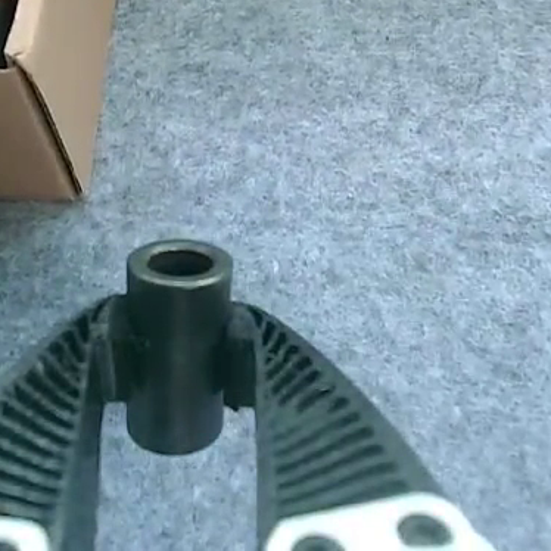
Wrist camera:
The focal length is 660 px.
(1) Depth estimate for the dark sleeve, please. Give it in cm.
Solution: Its depth is about 12.1 cm.
(2) For a 5 cm opening, is the dark sleeve narrow enough?
Solution: yep
(3) Sanity check: how long is the dark sleeve really? Give it in cm.
Solution: I'd put the dark sleeve at 4.0 cm.
